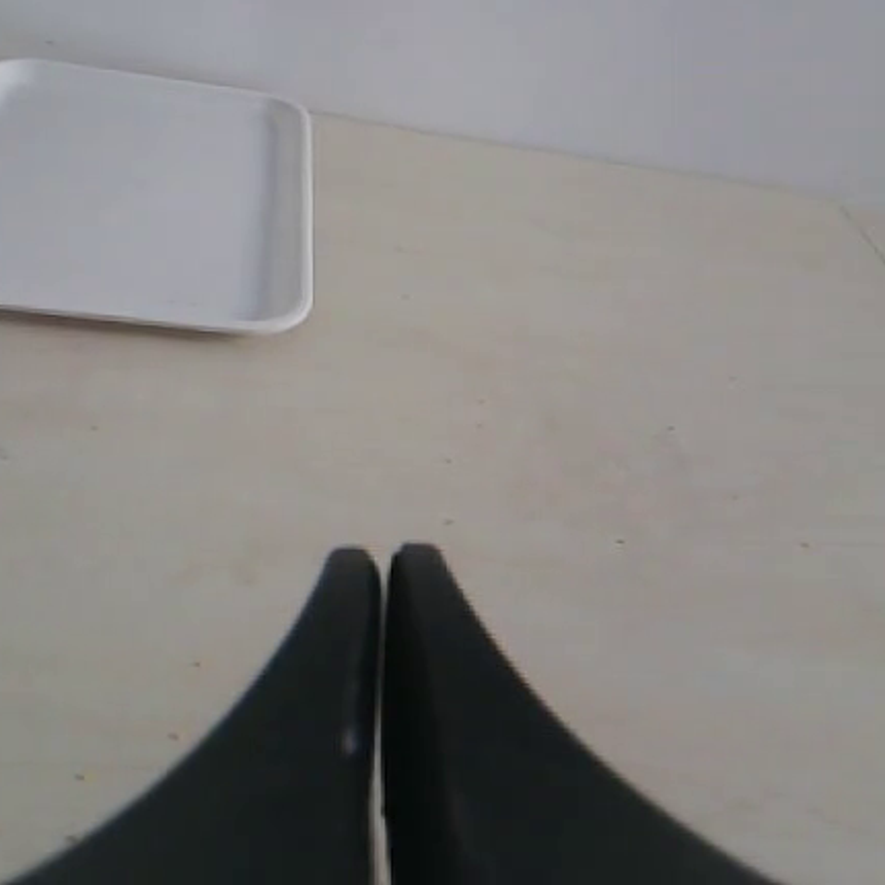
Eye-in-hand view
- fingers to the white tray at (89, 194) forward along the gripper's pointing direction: 16.6 inches
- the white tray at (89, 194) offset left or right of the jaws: Left 6.0 inches
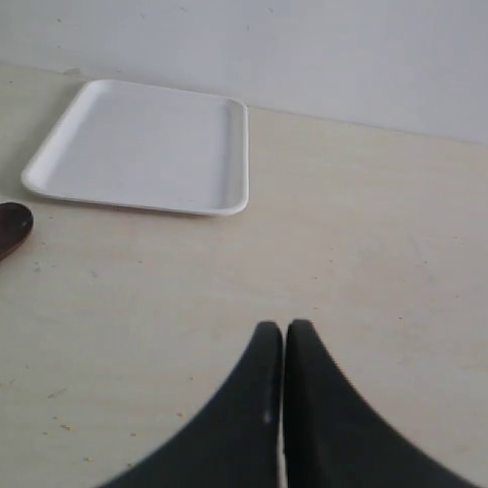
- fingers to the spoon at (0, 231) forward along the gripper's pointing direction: 9.8 inches
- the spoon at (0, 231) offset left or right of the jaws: Left 8.2 inches
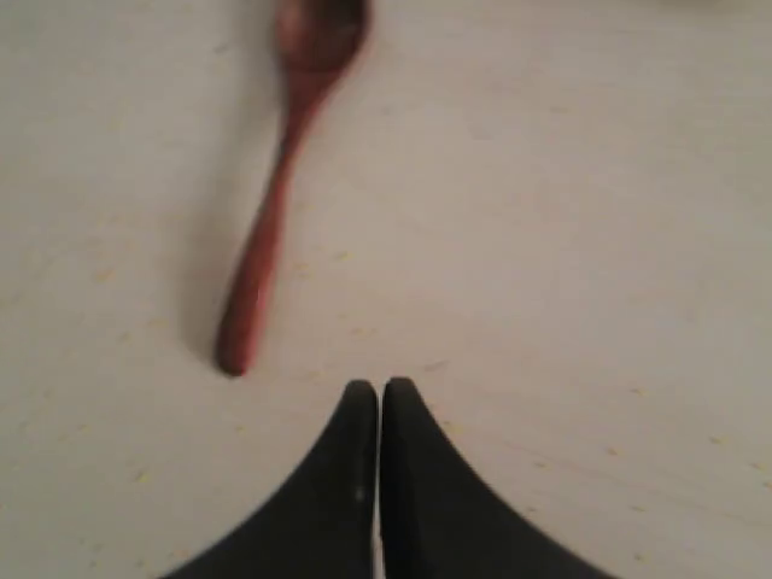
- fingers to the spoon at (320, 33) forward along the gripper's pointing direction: 6.7 inches
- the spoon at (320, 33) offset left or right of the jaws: Left 1.0 inches
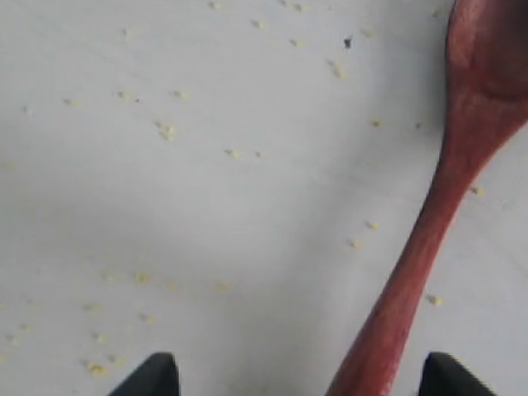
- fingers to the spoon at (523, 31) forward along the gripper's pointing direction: 2.8 inches
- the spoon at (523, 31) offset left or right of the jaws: Right 2.5 inches
